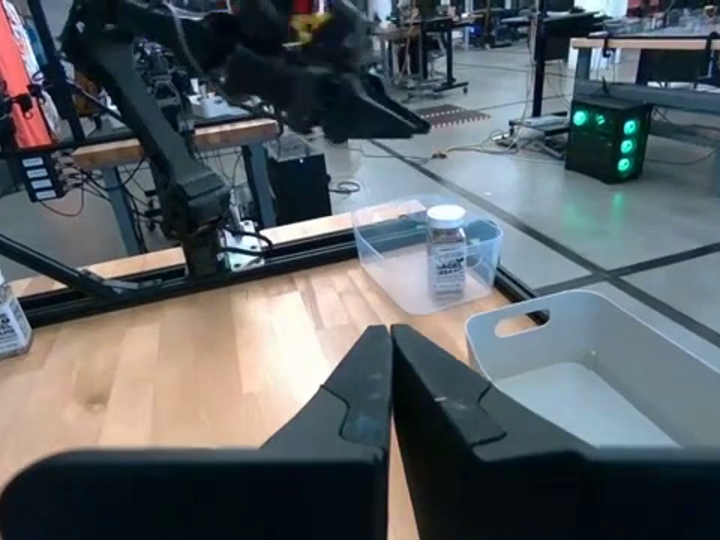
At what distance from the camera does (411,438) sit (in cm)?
8.5

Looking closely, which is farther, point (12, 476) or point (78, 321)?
point (78, 321)

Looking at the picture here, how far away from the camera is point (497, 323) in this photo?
45.9 cm

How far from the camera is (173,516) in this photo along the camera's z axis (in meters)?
0.036

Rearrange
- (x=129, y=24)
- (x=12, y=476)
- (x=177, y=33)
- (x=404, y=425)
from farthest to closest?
1. (x=129, y=24)
2. (x=177, y=33)
3. (x=12, y=476)
4. (x=404, y=425)

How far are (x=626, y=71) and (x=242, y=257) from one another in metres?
3.737

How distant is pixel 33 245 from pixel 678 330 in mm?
3493

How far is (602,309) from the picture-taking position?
459 mm

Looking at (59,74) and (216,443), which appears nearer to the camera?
(216,443)

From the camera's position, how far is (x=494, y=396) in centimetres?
7.3

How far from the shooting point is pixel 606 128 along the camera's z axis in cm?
329.6

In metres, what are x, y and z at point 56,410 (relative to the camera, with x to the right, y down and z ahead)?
(-0.324, 0.149, 0.502)

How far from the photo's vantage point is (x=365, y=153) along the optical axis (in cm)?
444.0

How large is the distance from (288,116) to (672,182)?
3494mm

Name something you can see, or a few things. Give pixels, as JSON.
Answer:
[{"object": "clear tray", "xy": [414, 258]}]

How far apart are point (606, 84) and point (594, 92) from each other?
92 mm

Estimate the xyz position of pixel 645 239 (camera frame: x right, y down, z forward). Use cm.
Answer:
(145.2, -15.7, 255.3)

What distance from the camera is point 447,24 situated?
5403 mm
